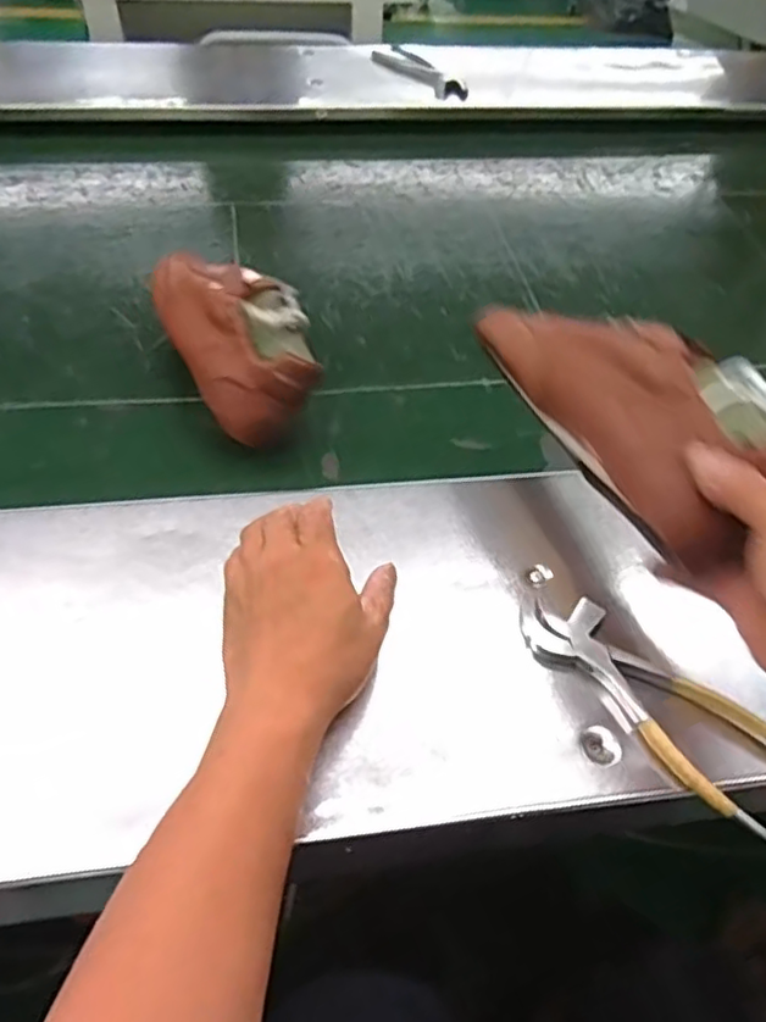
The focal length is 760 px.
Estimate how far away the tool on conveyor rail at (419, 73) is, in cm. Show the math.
Opposite edges: (377, 49), (466, 99)
True size ≈ 14.9 cm
Size in pixels = √((466 - 377)² + (99 - 49)²) = 102 px
Depth = focal length · true size / size in pixels = 760 · 14.9 / 102 = 111.0 cm
